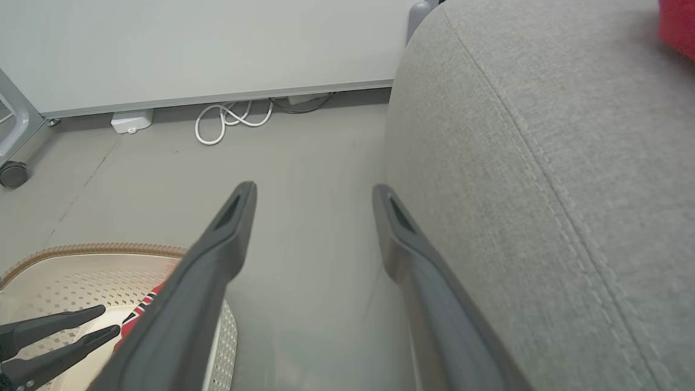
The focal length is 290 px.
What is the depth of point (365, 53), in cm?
62.0
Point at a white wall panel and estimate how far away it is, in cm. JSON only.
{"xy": [205, 23], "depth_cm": 56.9}
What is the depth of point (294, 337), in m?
0.41
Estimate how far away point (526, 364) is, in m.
0.12
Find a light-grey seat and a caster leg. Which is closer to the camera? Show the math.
Light-grey seat: at (566, 144), depth ≈ 14.1 cm
Caster leg: at (9, 169), depth ≈ 63.6 cm
Comparison: 14.1 < 63.6
Closer to the camera: light-grey seat
